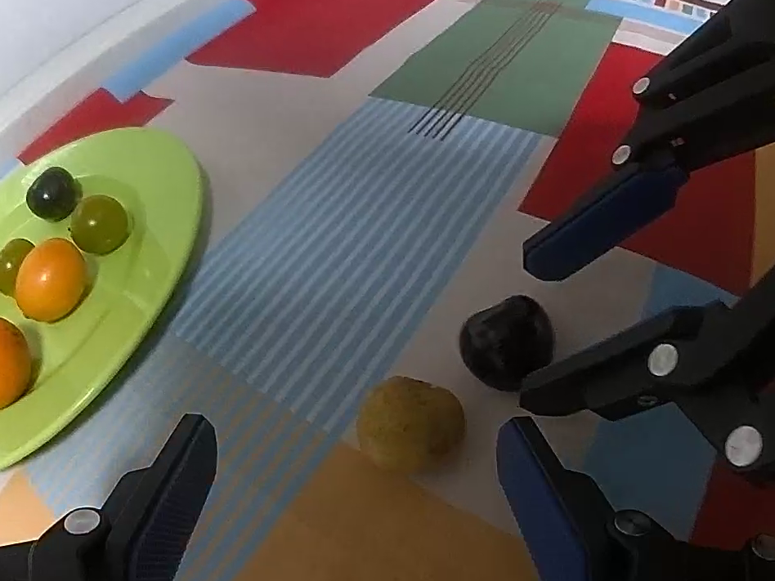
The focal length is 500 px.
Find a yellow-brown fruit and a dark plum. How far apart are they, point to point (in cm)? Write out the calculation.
Yellow-brown fruit: pixel (411, 422), depth ~ 12.3 cm
Dark plum: pixel (507, 341), depth ~ 13.3 cm
Difference across the image ~ 3.4 cm
Depth difference = 13.3 - 12.3 = 1.0 cm
Straight-line distance = sqrt(difference across the image**2 + depth difference**2) = sqrt(3.4**2 + 1.0**2) = 3.5 cm
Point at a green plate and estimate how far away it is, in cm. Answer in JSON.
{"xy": [150, 181], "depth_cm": 23.4}
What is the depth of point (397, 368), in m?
0.159
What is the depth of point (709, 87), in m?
0.107
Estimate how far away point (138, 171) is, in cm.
24.3
